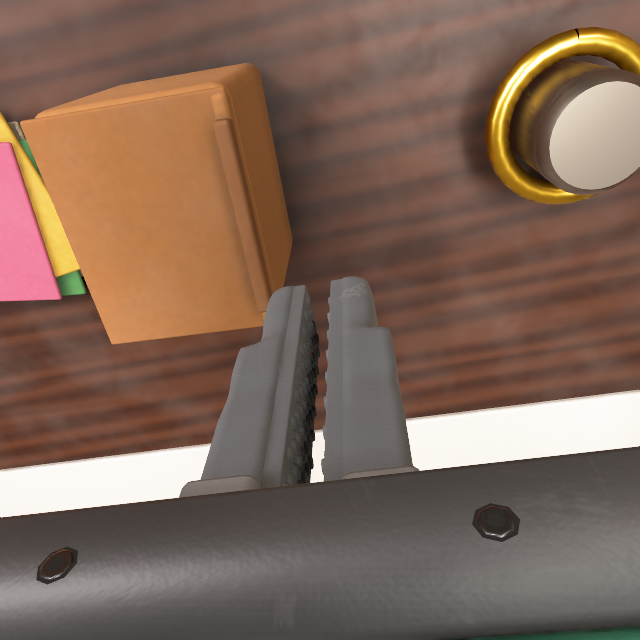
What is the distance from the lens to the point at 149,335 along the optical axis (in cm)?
30.7

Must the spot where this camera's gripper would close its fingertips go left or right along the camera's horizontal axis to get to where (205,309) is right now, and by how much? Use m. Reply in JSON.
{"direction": "left", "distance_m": 0.065}

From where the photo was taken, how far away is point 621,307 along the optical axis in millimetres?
428

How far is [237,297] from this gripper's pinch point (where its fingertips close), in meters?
0.148

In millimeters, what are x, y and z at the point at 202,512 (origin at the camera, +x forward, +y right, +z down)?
(65, -14, 24)

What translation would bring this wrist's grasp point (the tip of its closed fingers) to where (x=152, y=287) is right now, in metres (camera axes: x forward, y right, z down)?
(0.139, -0.093, -0.016)

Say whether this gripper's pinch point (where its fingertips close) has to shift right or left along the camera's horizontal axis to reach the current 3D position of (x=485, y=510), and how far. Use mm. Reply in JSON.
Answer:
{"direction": "right", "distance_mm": 17}

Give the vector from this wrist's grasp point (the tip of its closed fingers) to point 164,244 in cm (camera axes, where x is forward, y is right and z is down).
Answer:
(12.6, -8.3, -3.7)

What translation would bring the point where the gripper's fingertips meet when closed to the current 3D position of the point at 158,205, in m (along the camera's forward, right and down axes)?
(0.116, -0.083, -0.055)

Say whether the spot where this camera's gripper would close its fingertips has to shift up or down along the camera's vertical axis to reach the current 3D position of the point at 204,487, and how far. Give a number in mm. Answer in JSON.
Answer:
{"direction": "down", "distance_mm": 28}

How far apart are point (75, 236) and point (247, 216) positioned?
0.307 feet

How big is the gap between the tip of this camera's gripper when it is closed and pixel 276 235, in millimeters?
187

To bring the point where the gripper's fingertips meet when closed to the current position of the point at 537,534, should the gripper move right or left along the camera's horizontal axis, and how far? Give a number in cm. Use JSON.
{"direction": "right", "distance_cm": 2.1}

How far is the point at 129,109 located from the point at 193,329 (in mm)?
119

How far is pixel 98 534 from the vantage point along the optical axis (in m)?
0.066

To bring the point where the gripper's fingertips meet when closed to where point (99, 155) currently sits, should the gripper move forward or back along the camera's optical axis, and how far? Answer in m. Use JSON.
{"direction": "forward", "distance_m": 0.104}

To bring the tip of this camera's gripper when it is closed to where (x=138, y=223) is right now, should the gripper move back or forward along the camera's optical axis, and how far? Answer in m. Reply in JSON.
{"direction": "forward", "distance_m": 0.121}

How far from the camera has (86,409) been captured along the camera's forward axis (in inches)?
19.64

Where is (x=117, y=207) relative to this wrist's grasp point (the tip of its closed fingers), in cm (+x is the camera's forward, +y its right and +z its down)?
(11.7, -10.4, -5.5)

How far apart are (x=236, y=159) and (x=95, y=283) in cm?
10.9
